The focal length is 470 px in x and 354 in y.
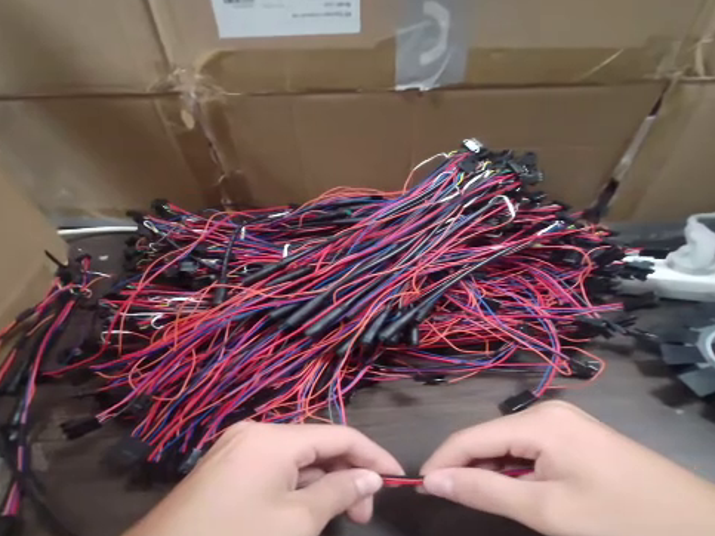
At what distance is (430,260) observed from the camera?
31.0cm

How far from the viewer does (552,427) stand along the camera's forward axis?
0.175 metres

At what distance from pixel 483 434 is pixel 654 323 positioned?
0.233 metres

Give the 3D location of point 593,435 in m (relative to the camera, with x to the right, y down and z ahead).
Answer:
(0.092, 0.087, 0.170)

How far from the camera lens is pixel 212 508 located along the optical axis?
5.70 inches

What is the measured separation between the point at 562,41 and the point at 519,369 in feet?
0.968

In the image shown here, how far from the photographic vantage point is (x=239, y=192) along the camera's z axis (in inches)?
19.14

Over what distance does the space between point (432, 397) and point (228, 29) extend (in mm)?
367

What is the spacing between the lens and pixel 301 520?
0.152m

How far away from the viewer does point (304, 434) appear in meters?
0.180

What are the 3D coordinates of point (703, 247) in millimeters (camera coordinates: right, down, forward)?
(267, -16, 380)

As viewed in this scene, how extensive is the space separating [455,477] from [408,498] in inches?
2.61

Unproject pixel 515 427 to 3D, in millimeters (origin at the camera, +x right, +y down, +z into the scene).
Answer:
(66, 89, 182)

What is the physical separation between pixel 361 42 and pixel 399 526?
41.1 cm

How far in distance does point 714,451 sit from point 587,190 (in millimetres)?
308

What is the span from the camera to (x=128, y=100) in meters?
0.423

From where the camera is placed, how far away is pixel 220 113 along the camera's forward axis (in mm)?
421

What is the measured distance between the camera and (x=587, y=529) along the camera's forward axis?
0.482 feet
